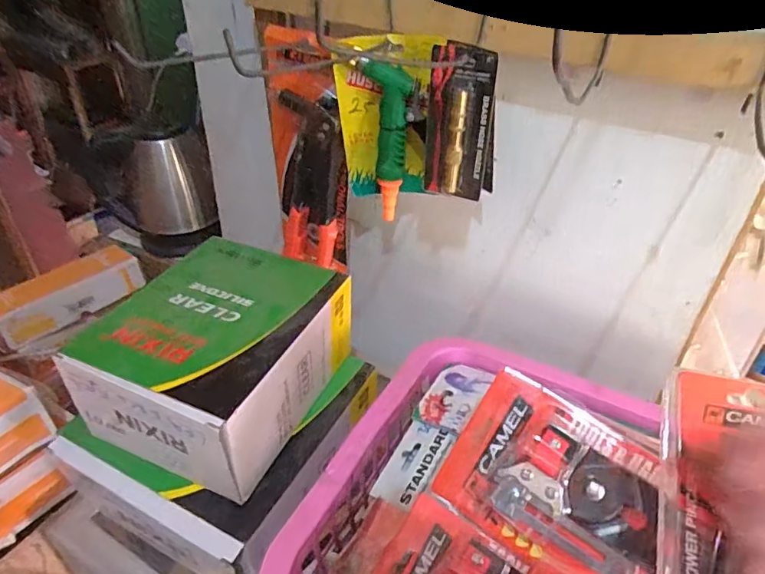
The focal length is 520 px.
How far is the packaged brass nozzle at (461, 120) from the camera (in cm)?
48.9
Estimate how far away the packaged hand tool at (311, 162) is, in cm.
62.0
